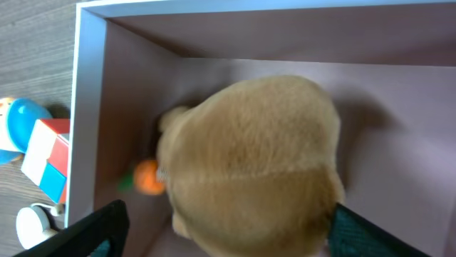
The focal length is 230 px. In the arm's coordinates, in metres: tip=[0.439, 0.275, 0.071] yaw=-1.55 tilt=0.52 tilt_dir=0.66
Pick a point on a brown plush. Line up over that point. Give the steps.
Brown plush: at (247, 145)
Going straight down, the gripper lands at: (225, 212)
Error right in the image ≈ 0.010 m
Error up in the image ≈ 0.028 m
Image right, in the arm's axes = (cos(yaw), sin(yaw)) = (cos(-1.55), sin(-1.55)) = (0.021, -1.000)
Image up, in the arm's axes = (-sin(yaw), cos(yaw)) = (1.000, 0.021)
Move = error right * image right + error up * image up = 0.010 * (0.021, -1.000) + 0.028 * (1.000, 0.021) = (0.028, -0.009) m
Goal = tip + move = (0.439, 0.275) + (0.028, -0.009) = (0.467, 0.266) m
Distance to move = sqrt(0.028^2 + (-0.009)^2) = 0.029 m
Already lined up (within 0.02 m)? 0.029 >= 0.02, so no
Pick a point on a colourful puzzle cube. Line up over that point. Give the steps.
Colourful puzzle cube: at (45, 164)
Going straight down, the gripper lands at: (225, 212)
Error right in the image ≈ -0.155 m
Error up in the image ≈ 0.004 m
Image right, in the arm's axes = (cos(yaw), sin(yaw)) = (cos(-1.55), sin(-1.55)) = (0.021, -1.000)
Image up, in the arm's axes = (-sin(yaw), cos(yaw)) = (1.000, 0.021)
Move = error right * image right + error up * image up = -0.155 * (0.021, -1.000) + 0.004 * (1.000, 0.021) = (0.001, 0.155) m
Goal = tip + move = (0.439, 0.275) + (0.001, 0.155) = (0.440, 0.430) m
Distance to move = sqrt(0.001^2 + 0.155^2) = 0.155 m
Already lined up (within 0.02 m)? 0.155 >= 0.02, so no
